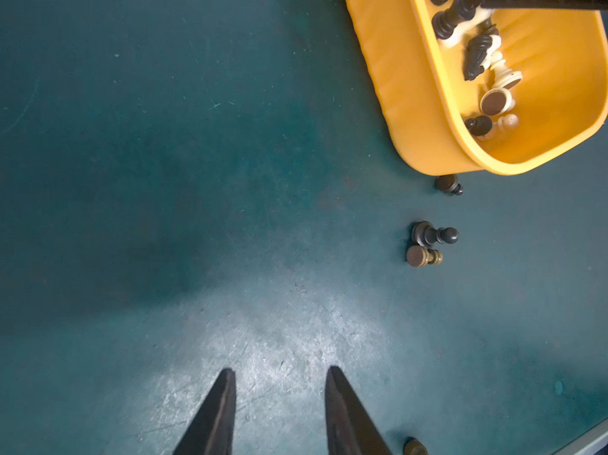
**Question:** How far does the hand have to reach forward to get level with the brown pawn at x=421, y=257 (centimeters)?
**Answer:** Roughly 11.6 cm

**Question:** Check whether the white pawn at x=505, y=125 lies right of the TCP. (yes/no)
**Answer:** Yes

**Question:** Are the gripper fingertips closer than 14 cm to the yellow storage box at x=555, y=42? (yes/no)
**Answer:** No

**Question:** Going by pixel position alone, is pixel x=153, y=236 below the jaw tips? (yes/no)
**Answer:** No

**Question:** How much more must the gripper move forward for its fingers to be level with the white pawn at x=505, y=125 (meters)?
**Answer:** Roughly 0.179 m

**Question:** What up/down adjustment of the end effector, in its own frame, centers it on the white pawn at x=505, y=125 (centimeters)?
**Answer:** Up: 5.7 cm

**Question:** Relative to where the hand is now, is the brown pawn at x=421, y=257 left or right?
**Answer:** Right

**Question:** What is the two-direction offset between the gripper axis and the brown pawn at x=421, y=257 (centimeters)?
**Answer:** Right: 10.5 cm, down: 2.3 cm

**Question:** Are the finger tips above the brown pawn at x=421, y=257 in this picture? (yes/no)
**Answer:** No

